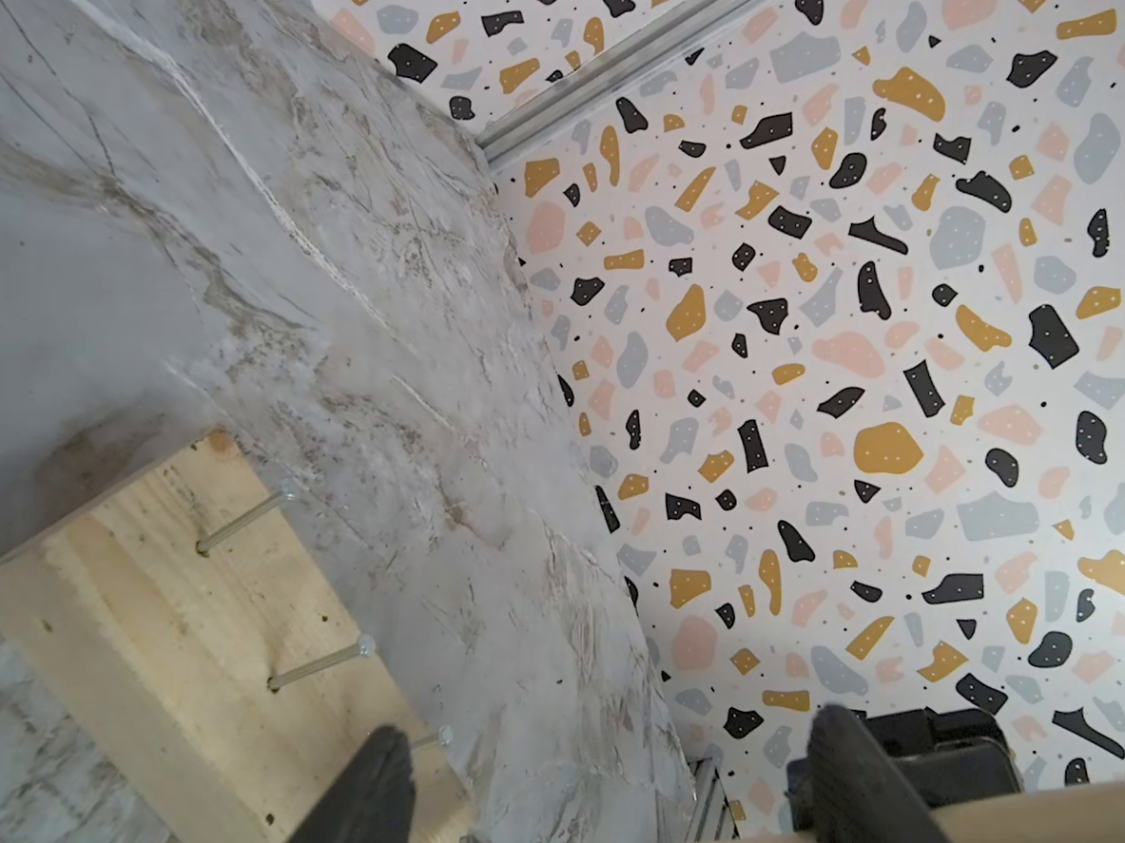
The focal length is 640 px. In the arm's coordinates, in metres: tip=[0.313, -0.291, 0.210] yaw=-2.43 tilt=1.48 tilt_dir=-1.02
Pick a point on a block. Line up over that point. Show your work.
Block: at (183, 638)
Where the gripper would land: below the picture
Error right in the picture ≈ 0.011 m
Error up in the picture ≈ 0.075 m
Picture right, in the arm's axes = (cos(yaw), sin(yaw)) = (cos(-2.43), sin(-2.43)) = (-0.757, -0.653)
Picture up, in the arm's axes = (-sin(yaw), cos(yaw)) = (0.653, -0.757)
Move = error right × picture right + error up × picture up = 0.011 × (-0.757, -0.653) + 0.075 × (0.653, -0.757) = (0.041, -0.064) m
Goal = tip + move = (0.313, -0.291) + (0.041, -0.064) = (0.354, -0.355) m
Length of the move = √(0.041² + (-0.064)²) = 0.076 m
Lined up already (within 0.02 m)? 0.076 ≥ 0.02, so no
